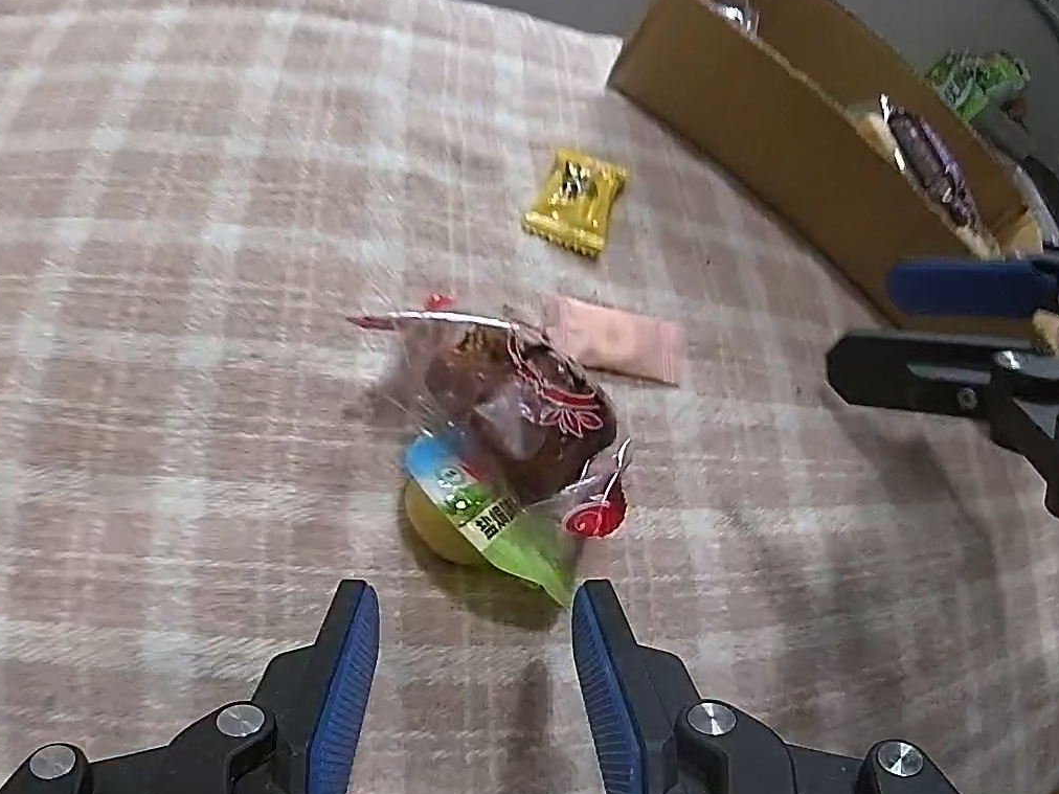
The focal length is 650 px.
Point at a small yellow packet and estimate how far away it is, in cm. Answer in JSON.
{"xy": [571, 210], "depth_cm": 20.9}
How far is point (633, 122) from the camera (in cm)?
25.0
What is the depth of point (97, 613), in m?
0.127
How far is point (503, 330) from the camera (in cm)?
15.1
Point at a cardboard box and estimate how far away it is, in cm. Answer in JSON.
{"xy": [763, 101], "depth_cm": 21.8}
